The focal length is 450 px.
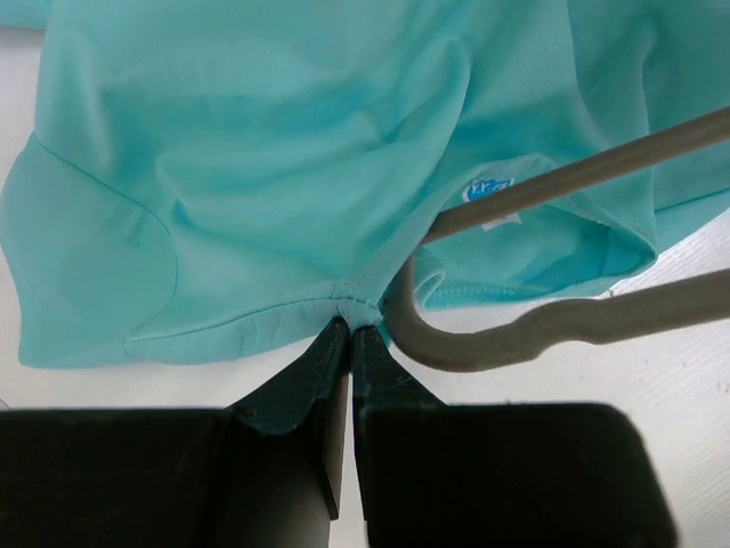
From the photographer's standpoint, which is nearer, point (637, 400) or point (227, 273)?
point (227, 273)

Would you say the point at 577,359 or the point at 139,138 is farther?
the point at 577,359

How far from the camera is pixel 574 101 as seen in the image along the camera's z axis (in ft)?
0.70

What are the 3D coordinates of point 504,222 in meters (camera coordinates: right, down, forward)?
(0.076, -0.032, 0.248)

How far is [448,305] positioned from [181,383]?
6.88 inches

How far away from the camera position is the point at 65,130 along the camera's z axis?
211 mm

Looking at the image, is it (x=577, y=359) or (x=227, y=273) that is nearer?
(x=227, y=273)

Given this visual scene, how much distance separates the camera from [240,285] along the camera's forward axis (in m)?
0.23

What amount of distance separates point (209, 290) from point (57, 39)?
0.437 feet

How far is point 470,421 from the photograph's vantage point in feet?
0.11

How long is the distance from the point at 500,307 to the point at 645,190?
0.313 feet

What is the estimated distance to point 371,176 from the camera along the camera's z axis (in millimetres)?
224

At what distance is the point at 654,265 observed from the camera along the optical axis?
0.25 metres

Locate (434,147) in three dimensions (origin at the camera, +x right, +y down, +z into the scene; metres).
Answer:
(0.032, -0.065, 0.219)

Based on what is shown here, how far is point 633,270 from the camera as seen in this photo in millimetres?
235

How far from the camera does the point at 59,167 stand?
21.6cm

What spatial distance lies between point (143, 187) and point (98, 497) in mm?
231
